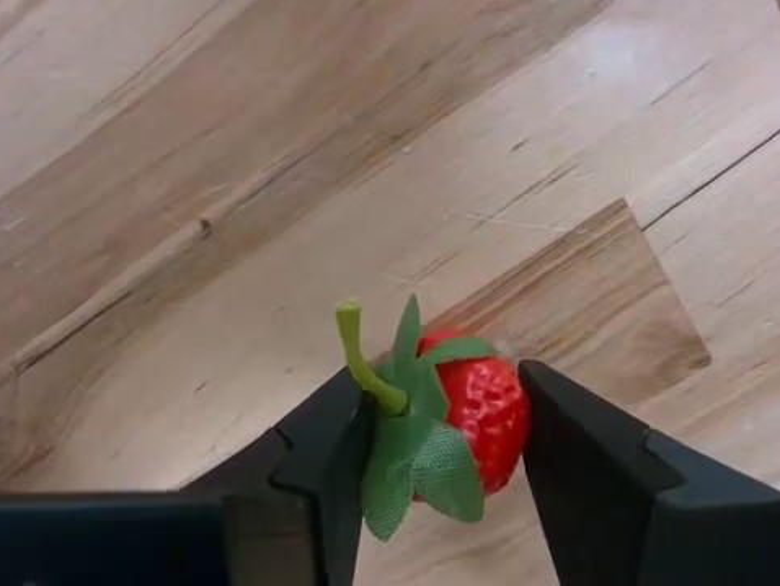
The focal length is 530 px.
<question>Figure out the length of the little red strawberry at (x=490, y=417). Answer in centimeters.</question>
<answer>Probably 2.2 cm.</answer>
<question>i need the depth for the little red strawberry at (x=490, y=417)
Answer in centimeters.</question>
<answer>It's roughly 8.6 cm from the lens.</answer>
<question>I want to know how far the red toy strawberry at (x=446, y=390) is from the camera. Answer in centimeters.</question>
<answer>About 8.9 cm from the camera.</answer>
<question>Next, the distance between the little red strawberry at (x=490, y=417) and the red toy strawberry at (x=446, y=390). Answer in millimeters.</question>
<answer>approx 8 mm</answer>
